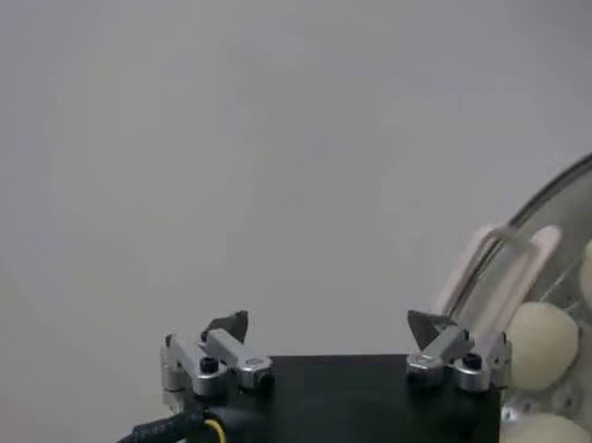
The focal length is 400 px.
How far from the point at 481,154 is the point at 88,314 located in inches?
26.14

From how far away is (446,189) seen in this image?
24.16 inches

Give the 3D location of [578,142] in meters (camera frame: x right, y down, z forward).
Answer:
(0.450, -0.126, 0.613)

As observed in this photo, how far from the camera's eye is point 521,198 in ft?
1.99

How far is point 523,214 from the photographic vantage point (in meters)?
0.36

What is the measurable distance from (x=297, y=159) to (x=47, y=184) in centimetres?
39.9

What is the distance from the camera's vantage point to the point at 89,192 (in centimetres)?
63.5

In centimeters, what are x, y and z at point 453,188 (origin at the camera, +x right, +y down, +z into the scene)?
(24.8, -5.2, 61.3)

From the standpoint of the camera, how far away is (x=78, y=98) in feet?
2.11

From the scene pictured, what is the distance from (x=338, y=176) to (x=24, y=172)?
0.50m

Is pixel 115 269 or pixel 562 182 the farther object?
pixel 115 269

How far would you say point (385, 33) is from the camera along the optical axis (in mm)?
629

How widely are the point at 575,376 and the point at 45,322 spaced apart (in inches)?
27.19

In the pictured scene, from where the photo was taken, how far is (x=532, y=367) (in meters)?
0.32

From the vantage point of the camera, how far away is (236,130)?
24.72 inches

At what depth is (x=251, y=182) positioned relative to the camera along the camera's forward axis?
2.043ft

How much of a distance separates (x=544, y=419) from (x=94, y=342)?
0.60 metres

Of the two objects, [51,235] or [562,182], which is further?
[51,235]

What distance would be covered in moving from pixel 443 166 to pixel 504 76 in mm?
180

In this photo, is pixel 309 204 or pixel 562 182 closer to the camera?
pixel 562 182

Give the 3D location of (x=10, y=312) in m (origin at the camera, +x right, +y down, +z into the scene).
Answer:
(-0.447, 0.142, 0.625)
